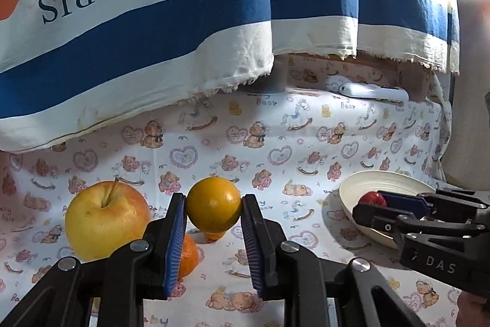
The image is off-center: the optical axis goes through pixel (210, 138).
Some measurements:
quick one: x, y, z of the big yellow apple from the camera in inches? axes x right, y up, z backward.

(-3.4, -2.6, -7.3)

